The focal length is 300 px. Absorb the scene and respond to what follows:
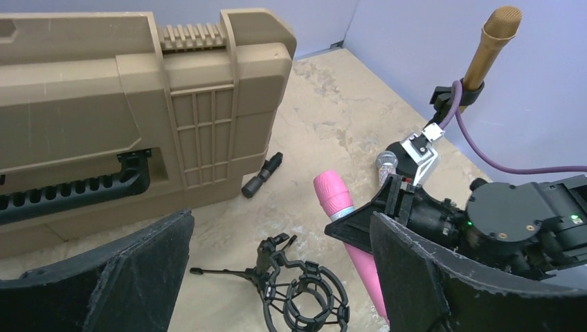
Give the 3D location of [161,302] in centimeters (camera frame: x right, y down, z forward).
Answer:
(-5.1, 5.0, 11.0)

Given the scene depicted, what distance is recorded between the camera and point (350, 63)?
0.973 m

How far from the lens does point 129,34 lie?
212 mm

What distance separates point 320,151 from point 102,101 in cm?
54.8

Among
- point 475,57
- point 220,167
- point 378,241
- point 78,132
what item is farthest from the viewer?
point 475,57

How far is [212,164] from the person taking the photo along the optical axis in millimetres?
353

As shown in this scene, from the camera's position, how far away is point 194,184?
382mm

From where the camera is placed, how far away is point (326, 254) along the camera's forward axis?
1.900ft

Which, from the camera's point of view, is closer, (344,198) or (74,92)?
(74,92)

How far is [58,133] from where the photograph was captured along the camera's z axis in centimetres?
22.7

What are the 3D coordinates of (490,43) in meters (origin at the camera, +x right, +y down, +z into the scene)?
(0.309, -0.200, 0.473)

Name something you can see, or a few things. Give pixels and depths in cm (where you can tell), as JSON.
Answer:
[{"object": "gold microphone", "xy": [490, 45], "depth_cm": 47.6}, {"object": "tan hard case", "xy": [125, 117], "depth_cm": 24.0}, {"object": "black shock mount", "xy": [305, 294]}]

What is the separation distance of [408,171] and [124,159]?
62.3 cm

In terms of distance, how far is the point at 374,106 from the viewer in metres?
0.866

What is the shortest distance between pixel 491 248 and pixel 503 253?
14mm

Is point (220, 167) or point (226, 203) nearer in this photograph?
point (220, 167)

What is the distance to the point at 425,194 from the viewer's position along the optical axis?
35.3 centimetres

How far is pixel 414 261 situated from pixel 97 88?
0.761ft
